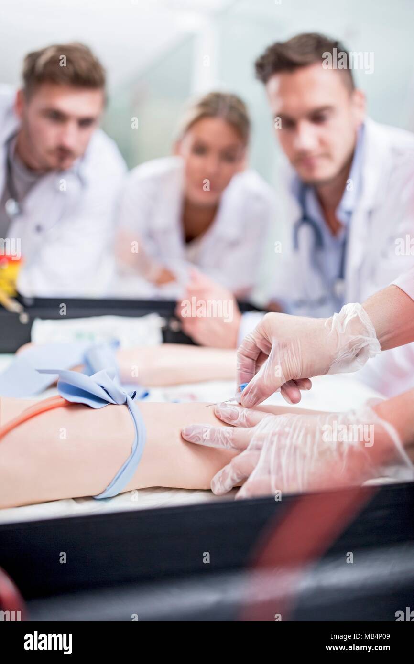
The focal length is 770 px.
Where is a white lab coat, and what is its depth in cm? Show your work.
Pixel: (218, 241)
Opposite edges: (122, 195), (263, 247)
Size in the image = sqrt((263 - 122)^2 + (247 - 195)^2) = 150 px
True size: about 35.6 cm
Depth = focal length * true size / size in the image = 770 * 35.6 / 150 = 182.7 cm
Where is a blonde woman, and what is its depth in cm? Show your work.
Pixel: (198, 204)
Opposite edges: (170, 294), (232, 94)
Size in the image = sqrt((232 - 170)^2 + (294 - 94)^2) = 209 px
True size: about 49.3 cm
Depth = focal length * true size / size in the image = 770 * 49.3 / 209 = 181.6 cm
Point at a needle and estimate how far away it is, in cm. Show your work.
Pixel: (232, 398)
Opposite edges: (206, 407), (248, 384)
Size in the image = sqrt((248 - 206)^2 + (407 - 384)^2) = 48 px
True size: about 5.9 cm
Depth = focal length * true size / size in the image = 770 * 5.9 / 48 = 94.6 cm
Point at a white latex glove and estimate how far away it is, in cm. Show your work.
Pixel: (302, 352)
Opposite edges: (237, 374), (373, 326)
Size in the image = sqrt((373 - 237)^2 + (374 - 326)^2) = 144 px
True size: about 16.9 cm
Depth = focal length * true size / size in the image = 770 * 16.9 / 144 = 90.4 cm
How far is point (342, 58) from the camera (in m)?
1.26
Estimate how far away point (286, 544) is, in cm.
87.3
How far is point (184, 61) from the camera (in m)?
2.41
